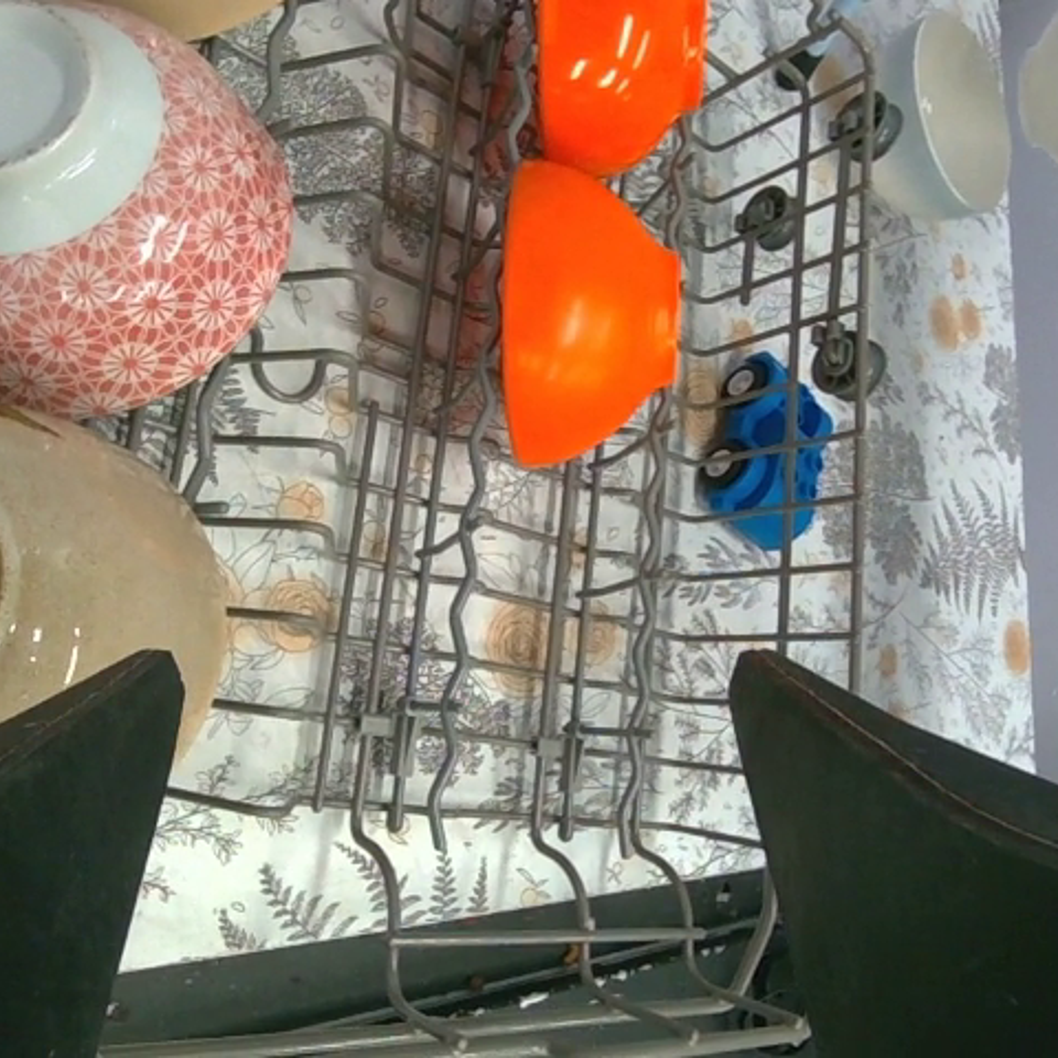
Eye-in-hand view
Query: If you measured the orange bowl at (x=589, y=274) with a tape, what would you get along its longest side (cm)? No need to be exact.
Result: 9
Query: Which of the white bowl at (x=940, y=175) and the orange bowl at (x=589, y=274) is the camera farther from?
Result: white bowl
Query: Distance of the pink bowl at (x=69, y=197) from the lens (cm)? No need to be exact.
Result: 21
